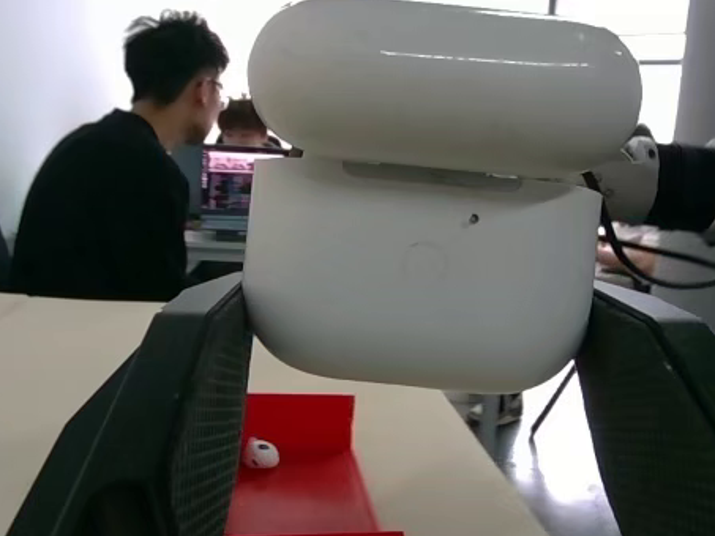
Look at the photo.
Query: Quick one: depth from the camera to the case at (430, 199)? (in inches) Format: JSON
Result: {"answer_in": 3.4}
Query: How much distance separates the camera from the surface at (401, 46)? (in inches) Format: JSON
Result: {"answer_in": 2.9}
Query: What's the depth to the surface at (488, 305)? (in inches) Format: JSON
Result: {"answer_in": 3.4}
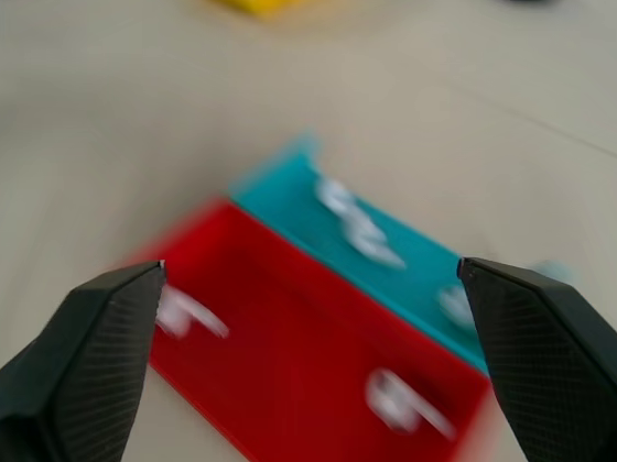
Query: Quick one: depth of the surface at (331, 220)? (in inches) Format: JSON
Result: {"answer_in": 10.7}
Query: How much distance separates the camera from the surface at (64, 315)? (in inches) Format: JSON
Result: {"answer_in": 2.7}
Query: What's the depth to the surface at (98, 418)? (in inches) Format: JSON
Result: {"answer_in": 2.5}
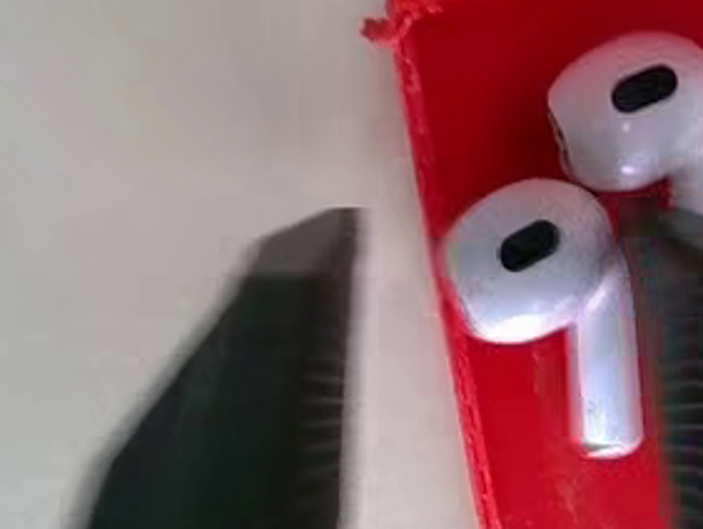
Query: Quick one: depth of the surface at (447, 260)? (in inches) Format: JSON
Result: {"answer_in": 4.0}
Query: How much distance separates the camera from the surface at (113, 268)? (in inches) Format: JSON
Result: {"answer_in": 4.5}
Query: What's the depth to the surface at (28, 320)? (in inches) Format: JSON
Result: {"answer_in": 4.6}
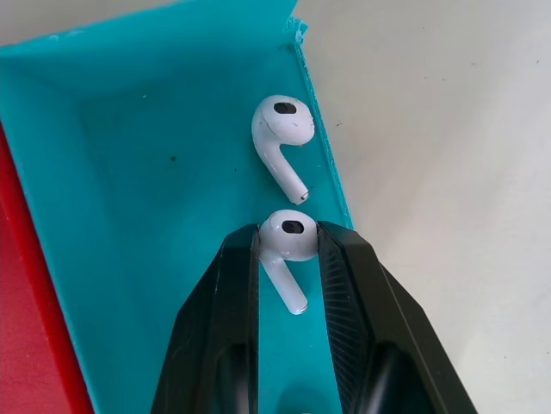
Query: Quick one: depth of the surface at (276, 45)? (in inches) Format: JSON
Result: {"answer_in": 4.9}
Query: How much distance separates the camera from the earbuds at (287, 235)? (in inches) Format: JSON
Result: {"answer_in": 3.8}
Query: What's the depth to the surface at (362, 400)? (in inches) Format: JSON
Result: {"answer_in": 2.5}
